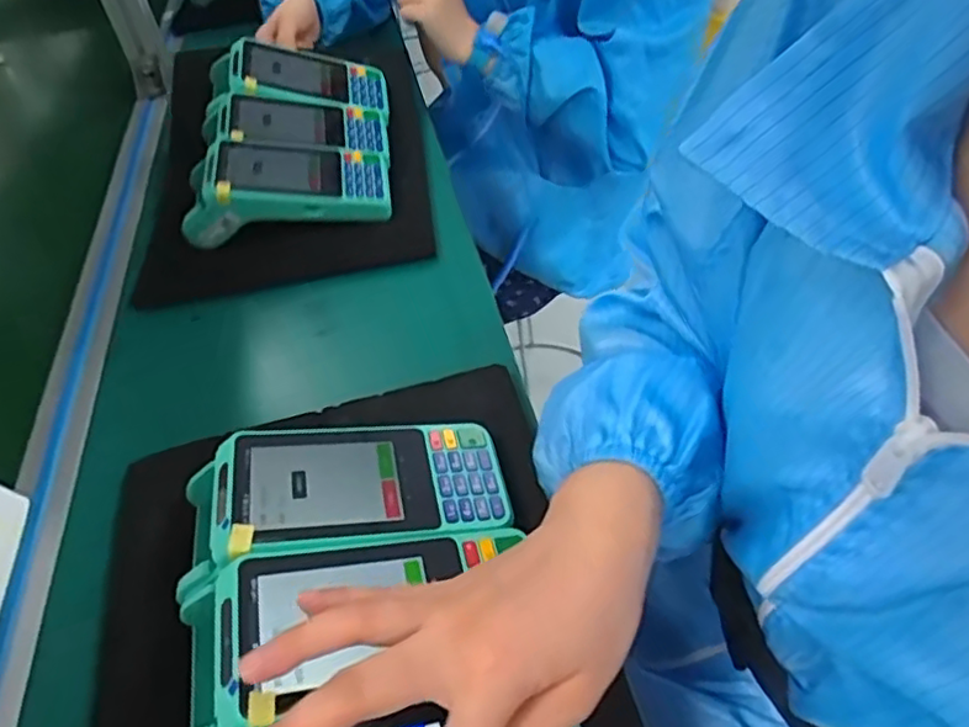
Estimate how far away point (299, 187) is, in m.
0.60
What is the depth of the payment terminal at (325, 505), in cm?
38.4
